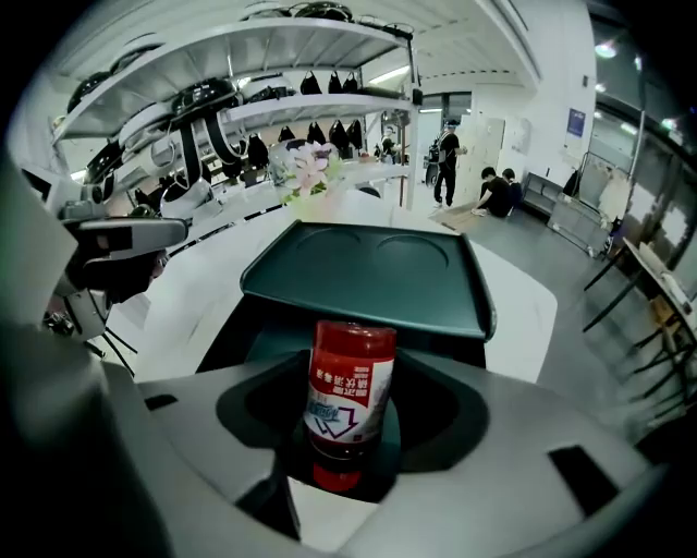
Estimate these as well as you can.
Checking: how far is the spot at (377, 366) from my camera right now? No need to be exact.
70 mm.
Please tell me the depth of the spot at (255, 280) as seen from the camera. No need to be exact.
168 mm.
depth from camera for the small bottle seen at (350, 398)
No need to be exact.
66 mm.
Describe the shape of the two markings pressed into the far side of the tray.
They are round, looking like ovals from this angle.
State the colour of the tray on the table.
Dark green
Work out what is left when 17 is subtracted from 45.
Subtracting 17 from 45 leaves 28.
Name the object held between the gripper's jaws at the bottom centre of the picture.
It is a bottle with a printed label.
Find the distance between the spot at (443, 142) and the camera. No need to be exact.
2191 mm.
